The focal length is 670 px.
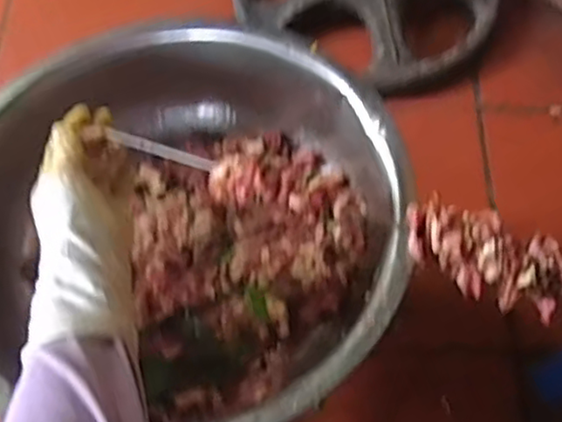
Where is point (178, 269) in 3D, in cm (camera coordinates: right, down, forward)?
(-9.7, 5.6, 65.8)

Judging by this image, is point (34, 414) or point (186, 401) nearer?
point (34, 414)

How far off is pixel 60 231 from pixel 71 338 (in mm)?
94

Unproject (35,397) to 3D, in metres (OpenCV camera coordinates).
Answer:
(-0.139, 0.106, 0.399)

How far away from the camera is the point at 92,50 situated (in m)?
0.668

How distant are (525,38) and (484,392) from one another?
655mm

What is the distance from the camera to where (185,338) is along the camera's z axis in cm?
60.7

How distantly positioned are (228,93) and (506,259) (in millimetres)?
334

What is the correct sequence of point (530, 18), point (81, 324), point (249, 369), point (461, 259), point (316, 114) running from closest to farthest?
point (81, 324), point (461, 259), point (249, 369), point (316, 114), point (530, 18)

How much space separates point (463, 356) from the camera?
87.4 cm

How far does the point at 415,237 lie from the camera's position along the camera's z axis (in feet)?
1.812

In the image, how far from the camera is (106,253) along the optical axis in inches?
19.04

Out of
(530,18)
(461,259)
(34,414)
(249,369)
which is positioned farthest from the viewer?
(530,18)

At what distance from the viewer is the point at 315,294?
0.641m

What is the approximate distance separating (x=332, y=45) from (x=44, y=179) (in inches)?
36.91

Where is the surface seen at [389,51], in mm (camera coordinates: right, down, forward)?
(182, -265, 1107)

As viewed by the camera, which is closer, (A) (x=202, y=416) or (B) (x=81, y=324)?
(B) (x=81, y=324)

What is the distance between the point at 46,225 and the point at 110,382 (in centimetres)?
14.7

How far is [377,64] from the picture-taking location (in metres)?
1.100

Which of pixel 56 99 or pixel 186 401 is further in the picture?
pixel 56 99

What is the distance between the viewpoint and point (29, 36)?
118.1cm

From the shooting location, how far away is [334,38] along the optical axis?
4.639 ft
